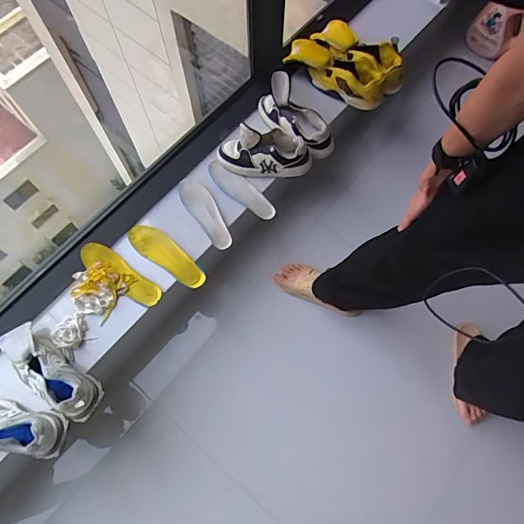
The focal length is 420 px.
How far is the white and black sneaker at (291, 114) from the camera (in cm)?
130.0
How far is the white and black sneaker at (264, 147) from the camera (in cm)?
126.1
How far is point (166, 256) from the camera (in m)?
1.22
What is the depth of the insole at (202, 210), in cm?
127.0
